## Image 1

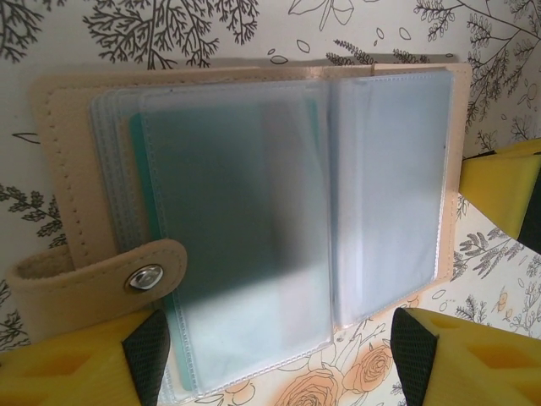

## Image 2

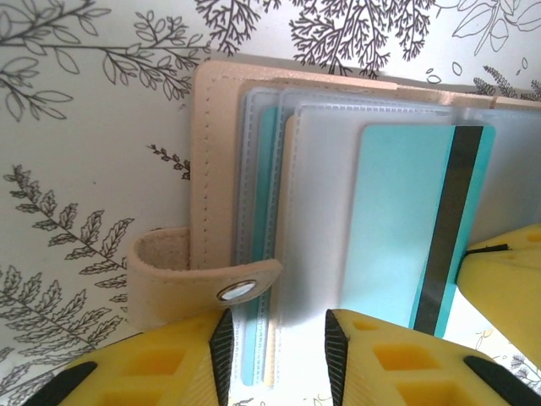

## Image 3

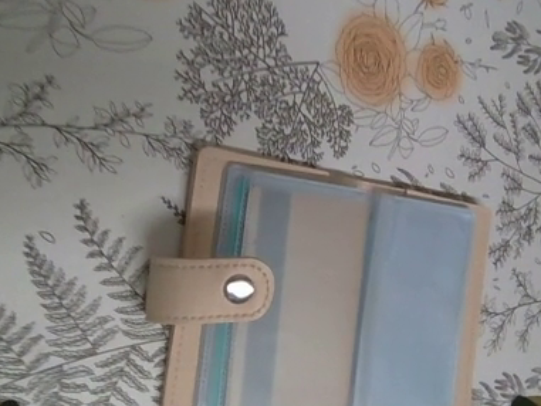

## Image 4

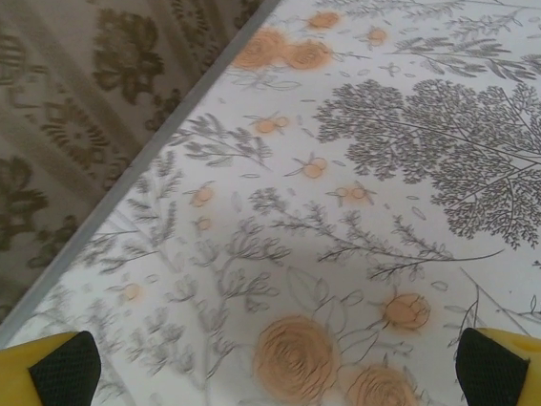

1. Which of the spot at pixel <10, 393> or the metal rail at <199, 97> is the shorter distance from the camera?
spot at pixel <10, 393>
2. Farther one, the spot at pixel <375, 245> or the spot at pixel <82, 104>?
spot at pixel <82, 104>
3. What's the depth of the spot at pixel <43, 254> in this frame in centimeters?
27.4
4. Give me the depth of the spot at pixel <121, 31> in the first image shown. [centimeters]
8.1
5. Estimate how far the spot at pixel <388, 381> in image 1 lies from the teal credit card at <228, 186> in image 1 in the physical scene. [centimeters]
14.9
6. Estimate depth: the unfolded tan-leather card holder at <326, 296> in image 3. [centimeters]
21.9
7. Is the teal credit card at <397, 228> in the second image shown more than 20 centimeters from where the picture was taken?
Nope.
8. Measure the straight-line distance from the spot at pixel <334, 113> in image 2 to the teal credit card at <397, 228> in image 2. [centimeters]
4.5
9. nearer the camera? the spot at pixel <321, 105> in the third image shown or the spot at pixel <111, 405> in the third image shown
spot at pixel <111, 405> in the third image shown
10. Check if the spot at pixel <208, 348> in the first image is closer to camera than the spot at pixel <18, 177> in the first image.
Nope.
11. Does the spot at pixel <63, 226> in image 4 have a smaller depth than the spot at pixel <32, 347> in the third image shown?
Nope.
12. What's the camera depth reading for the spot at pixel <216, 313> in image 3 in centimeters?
17.8
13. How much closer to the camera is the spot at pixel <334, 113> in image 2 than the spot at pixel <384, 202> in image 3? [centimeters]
15.1
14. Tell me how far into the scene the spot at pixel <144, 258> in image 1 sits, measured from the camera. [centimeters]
8.3
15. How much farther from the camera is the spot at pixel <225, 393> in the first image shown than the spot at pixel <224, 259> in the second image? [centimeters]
3.2
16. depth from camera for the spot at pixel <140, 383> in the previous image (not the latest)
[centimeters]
18.9
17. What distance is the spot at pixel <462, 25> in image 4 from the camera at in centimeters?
25.4
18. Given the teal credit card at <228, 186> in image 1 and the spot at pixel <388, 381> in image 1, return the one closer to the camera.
teal credit card at <228, 186> in image 1
